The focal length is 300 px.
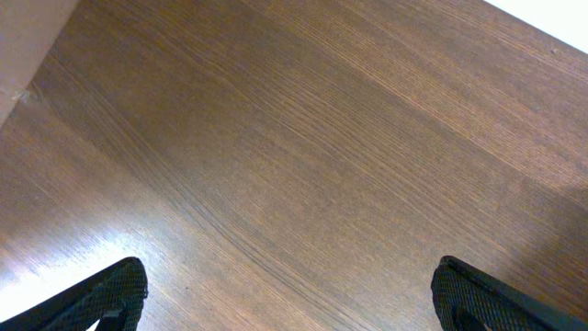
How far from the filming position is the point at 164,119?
15.70 inches

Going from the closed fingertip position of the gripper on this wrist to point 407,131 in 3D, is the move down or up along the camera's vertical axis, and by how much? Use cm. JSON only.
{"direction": "up", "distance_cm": 7.6}

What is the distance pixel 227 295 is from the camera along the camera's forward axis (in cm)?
37.4

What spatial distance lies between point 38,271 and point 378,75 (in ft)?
1.735

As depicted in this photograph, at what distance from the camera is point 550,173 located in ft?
1.089

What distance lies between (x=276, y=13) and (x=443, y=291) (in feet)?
1.268

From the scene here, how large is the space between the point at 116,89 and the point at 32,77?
0.453 feet

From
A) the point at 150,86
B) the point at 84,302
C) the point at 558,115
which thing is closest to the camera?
the point at 84,302

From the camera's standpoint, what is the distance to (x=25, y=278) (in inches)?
16.28

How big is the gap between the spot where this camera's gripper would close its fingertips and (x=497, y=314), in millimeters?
55

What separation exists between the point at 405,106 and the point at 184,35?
0.306m

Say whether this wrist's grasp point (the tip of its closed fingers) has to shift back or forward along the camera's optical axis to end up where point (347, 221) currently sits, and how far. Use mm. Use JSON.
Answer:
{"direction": "forward", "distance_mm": 264}

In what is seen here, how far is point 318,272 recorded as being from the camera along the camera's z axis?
36.0 centimetres

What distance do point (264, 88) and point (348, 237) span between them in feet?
0.701

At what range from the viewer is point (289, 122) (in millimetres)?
376

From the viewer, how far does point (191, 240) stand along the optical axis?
0.384 meters

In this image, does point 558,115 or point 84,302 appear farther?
point 558,115

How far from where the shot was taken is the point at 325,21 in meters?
0.377

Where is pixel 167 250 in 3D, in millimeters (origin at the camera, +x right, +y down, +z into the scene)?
(-167, 109, 387)

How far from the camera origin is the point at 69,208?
41.0 cm

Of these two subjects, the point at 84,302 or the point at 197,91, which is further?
the point at 197,91

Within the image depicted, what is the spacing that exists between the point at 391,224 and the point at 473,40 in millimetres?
239

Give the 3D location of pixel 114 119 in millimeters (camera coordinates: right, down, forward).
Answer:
(-250, -66, 409)

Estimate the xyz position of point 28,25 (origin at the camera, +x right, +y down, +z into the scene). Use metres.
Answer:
(-0.361, -0.190, 0.399)

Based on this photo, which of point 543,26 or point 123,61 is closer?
point 543,26

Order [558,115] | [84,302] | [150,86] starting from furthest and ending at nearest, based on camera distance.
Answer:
[150,86] > [558,115] > [84,302]

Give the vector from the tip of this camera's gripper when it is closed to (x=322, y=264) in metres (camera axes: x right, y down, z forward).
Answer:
(0.033, 0.084, 0.265)
